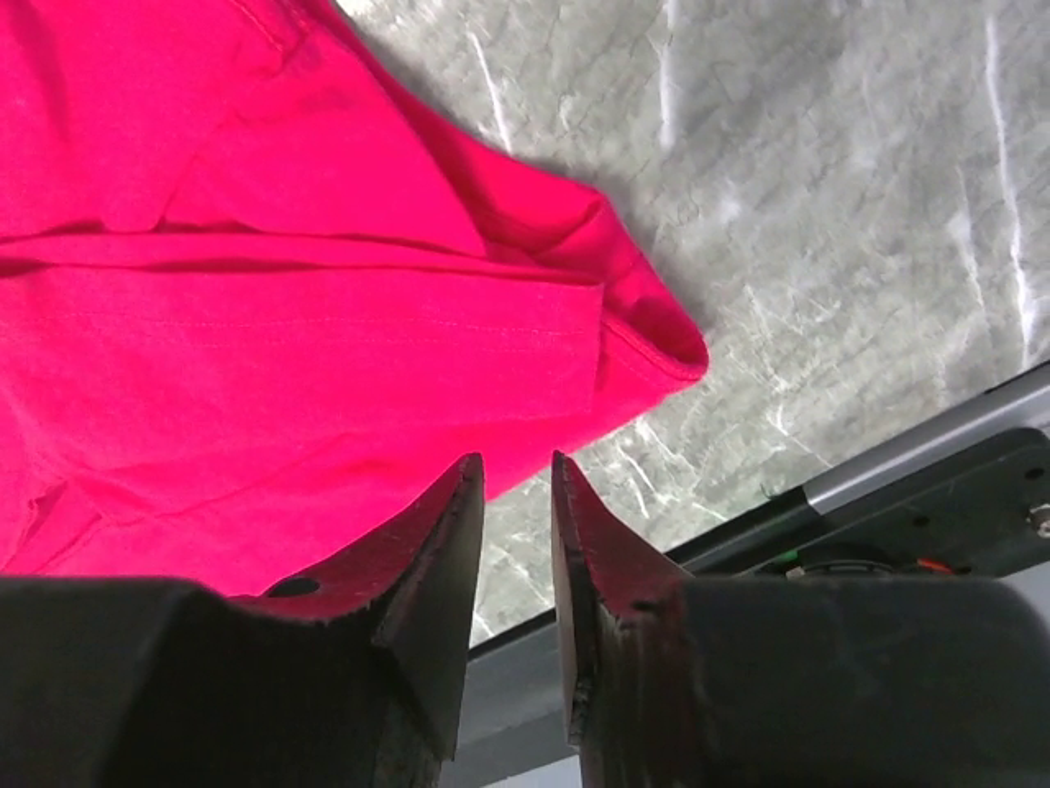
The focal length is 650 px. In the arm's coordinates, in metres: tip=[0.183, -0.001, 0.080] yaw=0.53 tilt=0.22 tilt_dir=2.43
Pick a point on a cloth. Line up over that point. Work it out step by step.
Cloth: at (286, 294)
Where the gripper would land: (534, 344)
Gap right in the image ≈ -0.072 m
Gap up in the image ≈ 0.014 m
Image right, in the arm's axes = (cos(yaw), sin(yaw)) = (cos(0.53), sin(0.53)) = (0.863, 0.506)
Image up, in the arm's axes = (-sin(yaw), cos(yaw)) = (-0.506, 0.863)
Move = gap right × image right + gap up × image up = -0.072 × (0.863, 0.506) + 0.014 × (-0.506, 0.863) = (-0.069, -0.024) m
New position = tip + move = (0.183, -0.001) + (-0.069, -0.024) = (0.114, -0.025) m
Distance to move = √((-0.069)² + (-0.024)²) = 0.073 m
Already lined up (within 0.02 m)? 0.073 ≥ 0.02, so no
